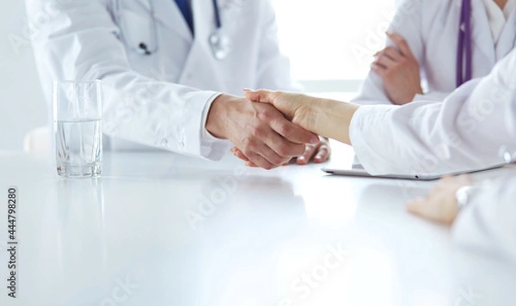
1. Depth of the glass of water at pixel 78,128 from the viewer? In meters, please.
Approximately 1.422 m.
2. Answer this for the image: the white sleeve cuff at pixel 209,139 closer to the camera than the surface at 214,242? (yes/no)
No
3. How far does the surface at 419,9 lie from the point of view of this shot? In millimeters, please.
About 1883 mm from the camera.
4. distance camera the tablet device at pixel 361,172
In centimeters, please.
145.1 cm.
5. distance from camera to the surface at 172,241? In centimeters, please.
It's roughly 113.3 cm from the lens.
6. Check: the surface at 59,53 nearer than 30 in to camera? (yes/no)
No
